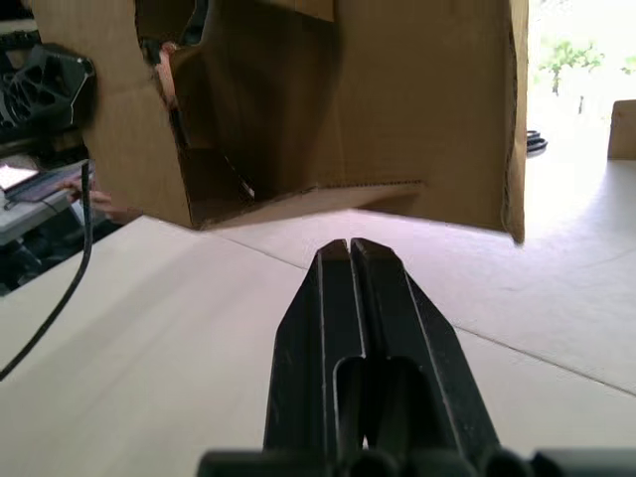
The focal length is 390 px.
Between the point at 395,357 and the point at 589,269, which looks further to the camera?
the point at 589,269

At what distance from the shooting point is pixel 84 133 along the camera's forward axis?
13.6 centimetres

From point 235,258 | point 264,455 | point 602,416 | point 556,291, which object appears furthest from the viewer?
point 235,258

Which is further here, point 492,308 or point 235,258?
point 235,258

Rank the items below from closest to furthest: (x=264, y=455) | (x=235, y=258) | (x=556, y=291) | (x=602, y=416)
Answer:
(x=264, y=455), (x=602, y=416), (x=556, y=291), (x=235, y=258)

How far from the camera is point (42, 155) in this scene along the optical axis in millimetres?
159

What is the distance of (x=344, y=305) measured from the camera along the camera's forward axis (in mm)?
69

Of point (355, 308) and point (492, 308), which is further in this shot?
point (492, 308)

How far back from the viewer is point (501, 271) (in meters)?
0.33

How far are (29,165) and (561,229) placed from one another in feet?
1.30

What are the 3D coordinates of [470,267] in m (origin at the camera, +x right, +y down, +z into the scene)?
(0.134, 0.027, 0.343)

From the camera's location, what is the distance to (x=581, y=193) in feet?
1.30

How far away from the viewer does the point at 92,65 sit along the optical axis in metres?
0.12

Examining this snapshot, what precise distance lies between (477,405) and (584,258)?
0.32 m

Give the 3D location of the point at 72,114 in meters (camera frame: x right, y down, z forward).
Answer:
(-0.086, -0.043, 0.134)

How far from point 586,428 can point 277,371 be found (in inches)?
9.01

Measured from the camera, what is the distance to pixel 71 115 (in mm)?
134

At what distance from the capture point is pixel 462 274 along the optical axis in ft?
1.11

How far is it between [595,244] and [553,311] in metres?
0.09

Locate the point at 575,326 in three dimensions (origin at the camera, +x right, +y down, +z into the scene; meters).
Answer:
(0.176, 0.061, 0.263)

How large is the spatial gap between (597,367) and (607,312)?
0.05m

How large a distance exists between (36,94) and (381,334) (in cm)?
15.6

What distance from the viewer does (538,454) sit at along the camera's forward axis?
0.173ft
